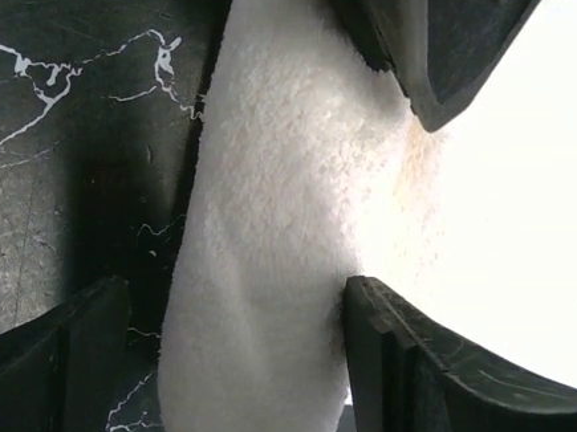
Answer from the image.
How far from the tips of my gripper is the towel @ 273,202? Tell me briefly.
The towel @ 273,202 sits 1.0 in from the gripper's fingertips.
